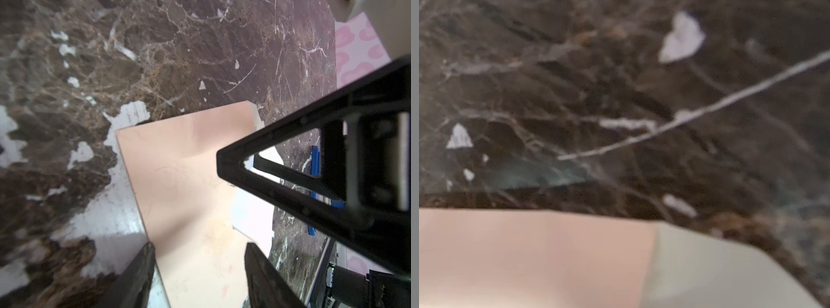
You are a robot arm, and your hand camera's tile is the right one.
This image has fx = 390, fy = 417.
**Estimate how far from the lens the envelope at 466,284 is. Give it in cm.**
Approximately 10.2 centimeters

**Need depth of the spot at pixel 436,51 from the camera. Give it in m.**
Approximately 0.079 meters

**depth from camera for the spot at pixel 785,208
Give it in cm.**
Approximately 9.1 centimeters

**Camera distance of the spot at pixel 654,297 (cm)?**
Approximately 10.0 centimeters

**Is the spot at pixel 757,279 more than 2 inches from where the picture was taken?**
Yes

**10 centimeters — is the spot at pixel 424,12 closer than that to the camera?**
Yes

